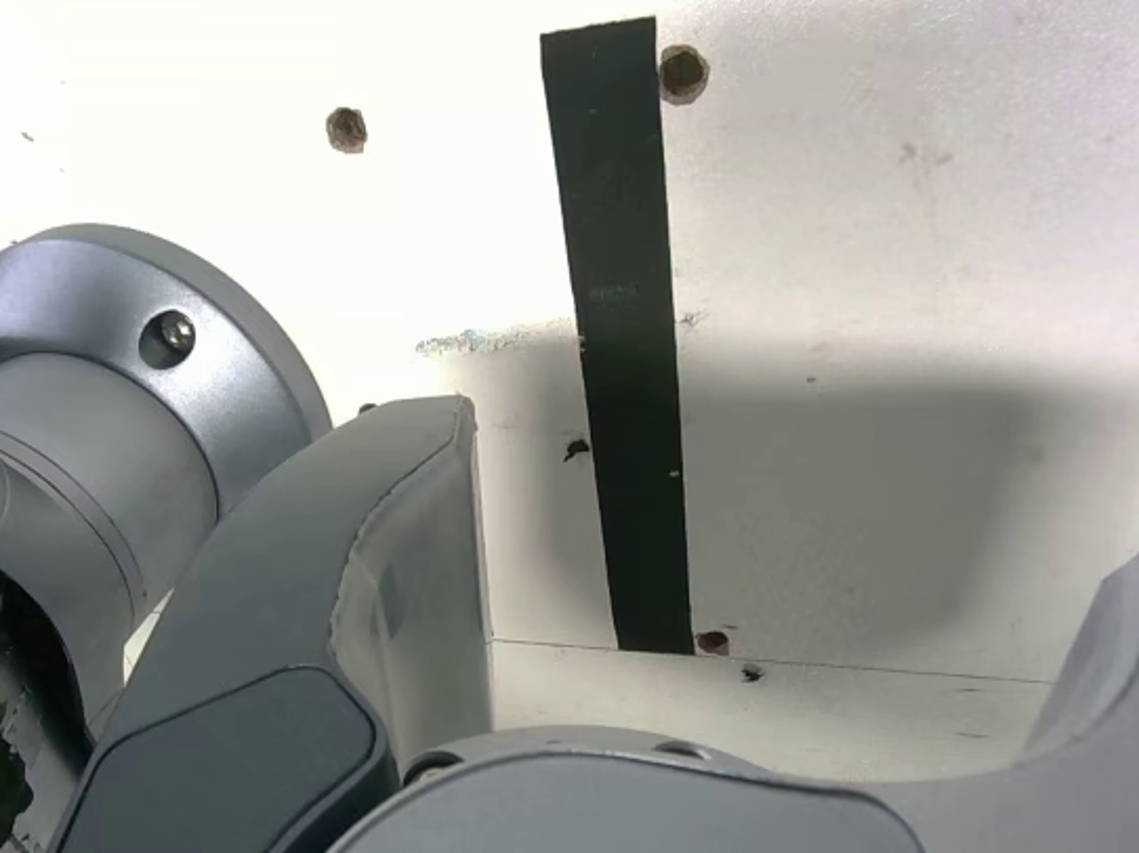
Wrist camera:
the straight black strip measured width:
0.019 m
